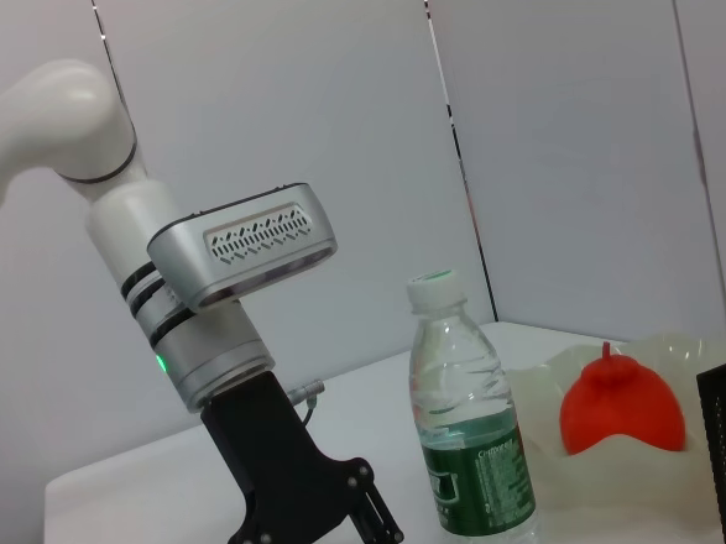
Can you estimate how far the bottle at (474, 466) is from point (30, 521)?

roughly 24.4in

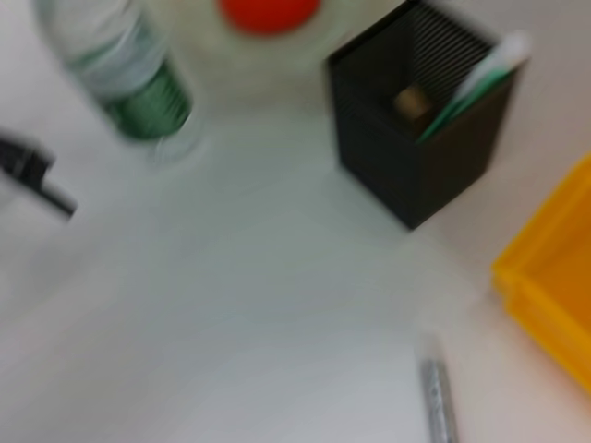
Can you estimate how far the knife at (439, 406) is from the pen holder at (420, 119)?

roughly 6.9in

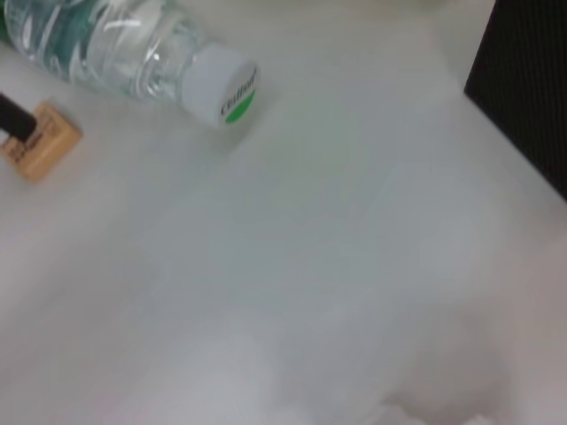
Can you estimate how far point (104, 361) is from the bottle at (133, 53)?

roughly 5.1in

